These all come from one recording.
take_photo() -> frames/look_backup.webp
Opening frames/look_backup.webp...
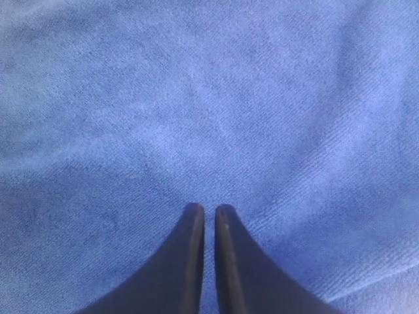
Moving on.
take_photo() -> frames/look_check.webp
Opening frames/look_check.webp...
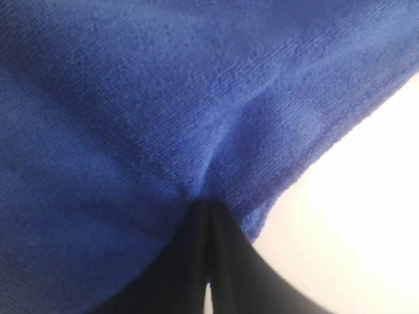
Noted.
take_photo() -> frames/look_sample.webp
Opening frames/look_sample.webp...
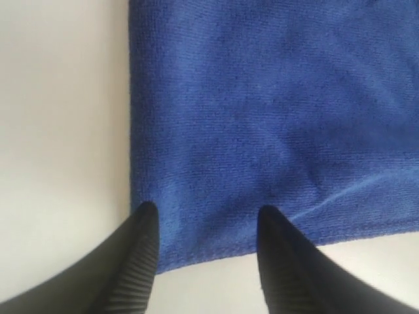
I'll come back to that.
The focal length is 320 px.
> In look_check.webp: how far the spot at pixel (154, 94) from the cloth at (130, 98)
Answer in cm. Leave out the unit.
0.7
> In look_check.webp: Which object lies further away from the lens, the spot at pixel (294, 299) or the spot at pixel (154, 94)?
spot at pixel (154, 94)
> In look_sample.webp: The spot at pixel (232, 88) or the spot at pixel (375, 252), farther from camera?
spot at pixel (375, 252)
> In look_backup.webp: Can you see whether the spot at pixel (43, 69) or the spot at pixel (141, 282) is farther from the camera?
spot at pixel (43, 69)
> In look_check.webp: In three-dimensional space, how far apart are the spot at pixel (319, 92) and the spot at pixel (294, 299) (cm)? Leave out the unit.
6.7
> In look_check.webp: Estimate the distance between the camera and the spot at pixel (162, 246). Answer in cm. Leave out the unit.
11.9
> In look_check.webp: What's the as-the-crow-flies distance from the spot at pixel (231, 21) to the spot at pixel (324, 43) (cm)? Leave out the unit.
3.0
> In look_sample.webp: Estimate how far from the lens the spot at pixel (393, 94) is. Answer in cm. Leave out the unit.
16.2
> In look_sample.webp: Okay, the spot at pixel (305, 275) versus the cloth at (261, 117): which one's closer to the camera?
spot at pixel (305, 275)
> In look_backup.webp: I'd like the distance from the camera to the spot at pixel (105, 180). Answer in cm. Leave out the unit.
17.7
